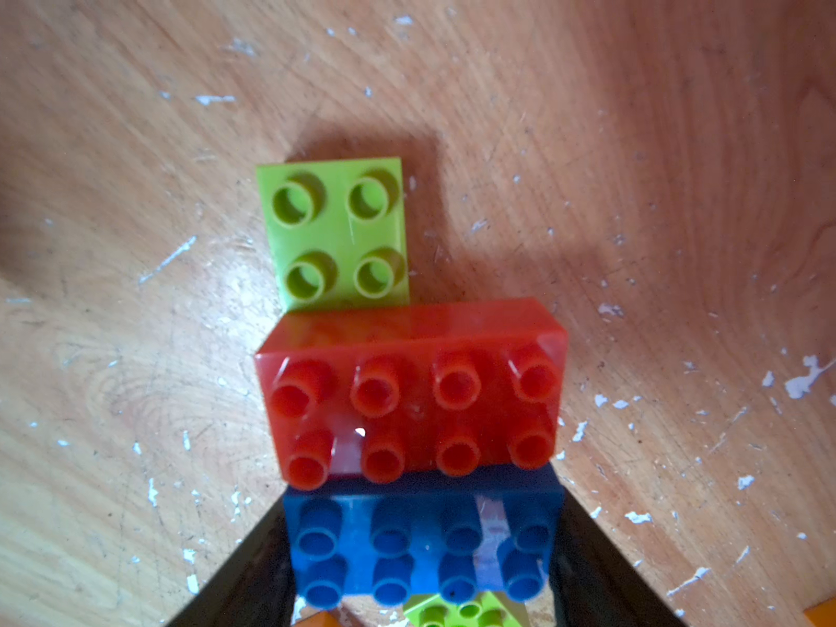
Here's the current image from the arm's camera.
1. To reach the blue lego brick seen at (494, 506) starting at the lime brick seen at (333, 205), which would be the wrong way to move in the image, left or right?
left
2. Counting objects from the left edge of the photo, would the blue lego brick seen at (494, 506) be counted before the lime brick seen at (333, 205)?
no
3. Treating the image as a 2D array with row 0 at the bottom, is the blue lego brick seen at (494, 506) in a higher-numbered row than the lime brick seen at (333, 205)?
no
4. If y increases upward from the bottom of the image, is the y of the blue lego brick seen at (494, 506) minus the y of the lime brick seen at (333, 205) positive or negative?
negative
